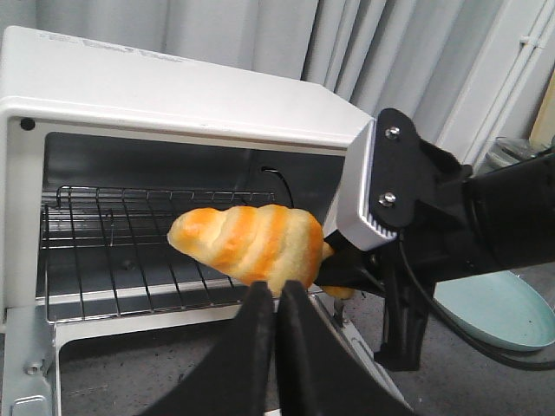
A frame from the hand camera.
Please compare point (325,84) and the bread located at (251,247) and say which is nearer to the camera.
The bread located at (251,247).
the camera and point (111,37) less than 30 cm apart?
Nope.
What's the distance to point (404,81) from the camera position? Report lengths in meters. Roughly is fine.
0.85 m.
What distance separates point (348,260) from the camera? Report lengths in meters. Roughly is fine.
0.28 m.
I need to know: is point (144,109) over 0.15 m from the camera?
Yep.
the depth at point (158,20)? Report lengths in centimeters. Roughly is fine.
56 cm.
